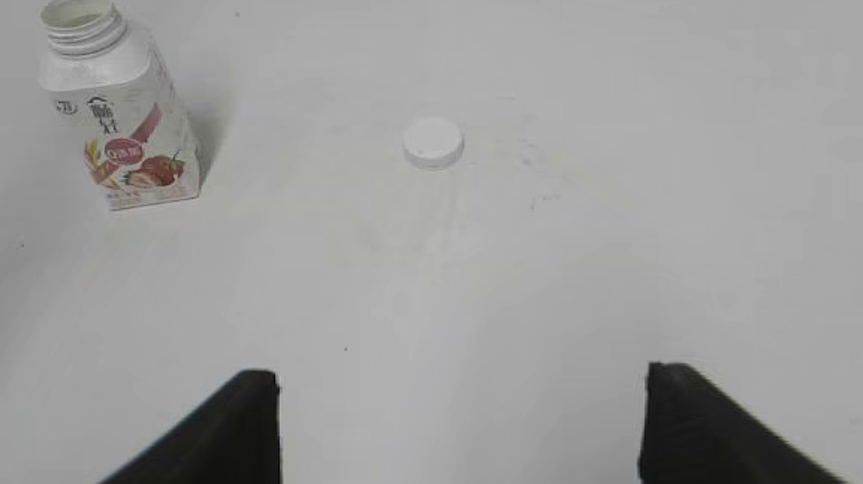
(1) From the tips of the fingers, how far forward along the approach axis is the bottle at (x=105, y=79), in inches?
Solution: approx. 12 inches
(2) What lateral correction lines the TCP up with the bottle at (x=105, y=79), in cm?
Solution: left: 18 centimeters
